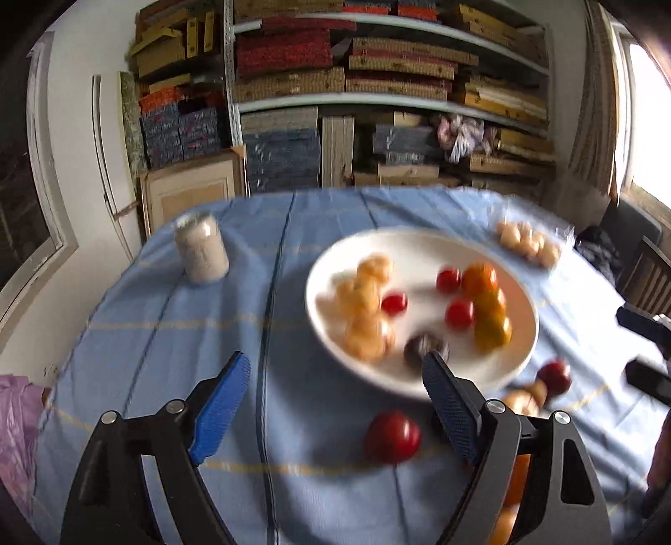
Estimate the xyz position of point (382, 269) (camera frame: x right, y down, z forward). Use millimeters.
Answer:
(51, -18, 285)

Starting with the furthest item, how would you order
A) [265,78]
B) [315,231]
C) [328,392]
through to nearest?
1. [265,78]
2. [315,231]
3. [328,392]

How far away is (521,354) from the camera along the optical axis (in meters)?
0.189

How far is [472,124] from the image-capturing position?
1060 mm

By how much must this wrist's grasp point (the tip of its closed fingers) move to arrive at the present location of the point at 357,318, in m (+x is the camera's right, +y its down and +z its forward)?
(0.017, -0.007, 0.087)

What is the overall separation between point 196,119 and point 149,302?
127.7cm

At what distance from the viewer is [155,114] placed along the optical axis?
3.129 ft

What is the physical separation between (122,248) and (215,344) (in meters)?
1.323

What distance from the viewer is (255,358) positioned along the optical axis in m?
0.235

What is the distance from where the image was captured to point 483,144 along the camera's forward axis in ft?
3.488

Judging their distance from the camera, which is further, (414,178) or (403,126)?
(414,178)

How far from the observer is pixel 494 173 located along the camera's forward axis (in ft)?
3.780

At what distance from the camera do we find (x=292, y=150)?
1.171 metres

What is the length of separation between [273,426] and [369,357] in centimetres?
9.9

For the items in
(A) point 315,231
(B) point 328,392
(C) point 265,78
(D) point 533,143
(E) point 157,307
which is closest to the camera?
(B) point 328,392

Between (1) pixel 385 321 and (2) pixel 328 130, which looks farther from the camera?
(2) pixel 328 130

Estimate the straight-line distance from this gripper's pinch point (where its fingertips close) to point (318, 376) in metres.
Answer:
0.103

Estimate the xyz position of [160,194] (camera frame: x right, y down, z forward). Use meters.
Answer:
(-0.960, -0.494, 1.098)

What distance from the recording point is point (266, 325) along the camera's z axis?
0.271 m

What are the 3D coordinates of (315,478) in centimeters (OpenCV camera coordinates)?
(-1.6, 14.0, 14.8)

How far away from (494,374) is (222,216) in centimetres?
57.6

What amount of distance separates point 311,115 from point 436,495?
4.551ft

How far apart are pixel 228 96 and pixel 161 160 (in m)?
0.567

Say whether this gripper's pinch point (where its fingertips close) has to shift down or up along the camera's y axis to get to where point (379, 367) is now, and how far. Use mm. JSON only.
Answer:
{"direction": "down", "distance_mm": 35}

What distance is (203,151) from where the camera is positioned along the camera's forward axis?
44.87 inches

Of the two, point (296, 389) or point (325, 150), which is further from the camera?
point (325, 150)

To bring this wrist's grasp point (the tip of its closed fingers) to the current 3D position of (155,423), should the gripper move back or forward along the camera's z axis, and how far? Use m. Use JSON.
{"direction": "back", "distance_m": 0.074}
